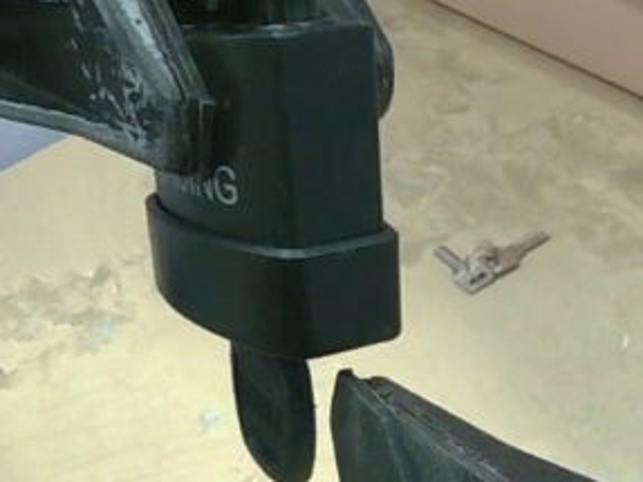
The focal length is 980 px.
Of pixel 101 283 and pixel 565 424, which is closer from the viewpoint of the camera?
pixel 565 424

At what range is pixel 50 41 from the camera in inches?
6.46

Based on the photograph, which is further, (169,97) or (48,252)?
(48,252)

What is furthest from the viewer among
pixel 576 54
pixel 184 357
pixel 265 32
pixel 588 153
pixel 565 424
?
pixel 576 54

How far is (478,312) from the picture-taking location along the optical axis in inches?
22.07

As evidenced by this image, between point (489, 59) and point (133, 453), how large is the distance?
380 mm

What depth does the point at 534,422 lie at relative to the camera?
50.3cm

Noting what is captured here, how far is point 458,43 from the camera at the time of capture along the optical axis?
2.462 ft

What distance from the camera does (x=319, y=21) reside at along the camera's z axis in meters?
0.142

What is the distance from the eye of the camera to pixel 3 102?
17.4cm

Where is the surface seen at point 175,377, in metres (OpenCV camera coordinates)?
(-0.086, 0.080, 0.571)

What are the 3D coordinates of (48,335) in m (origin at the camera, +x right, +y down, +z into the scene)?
(-0.179, 0.062, 0.623)

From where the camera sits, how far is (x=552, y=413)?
505 mm

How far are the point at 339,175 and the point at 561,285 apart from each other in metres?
0.435

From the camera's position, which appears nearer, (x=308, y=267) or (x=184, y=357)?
(x=308, y=267)

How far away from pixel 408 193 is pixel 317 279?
50.1cm

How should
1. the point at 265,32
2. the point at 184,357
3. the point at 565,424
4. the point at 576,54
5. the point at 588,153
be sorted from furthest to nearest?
the point at 576,54 > the point at 588,153 > the point at 184,357 > the point at 565,424 > the point at 265,32

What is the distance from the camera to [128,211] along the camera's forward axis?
27.45 inches

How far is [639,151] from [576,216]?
0.064m

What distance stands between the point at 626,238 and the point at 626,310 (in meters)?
0.052

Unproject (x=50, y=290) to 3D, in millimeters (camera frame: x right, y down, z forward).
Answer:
(-186, 35, 652)

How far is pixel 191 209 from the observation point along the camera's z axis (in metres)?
0.154

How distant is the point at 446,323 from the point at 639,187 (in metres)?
0.141
